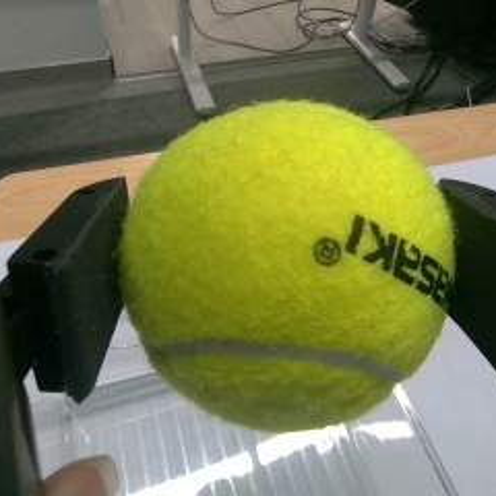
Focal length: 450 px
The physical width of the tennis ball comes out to 6.8 cm.
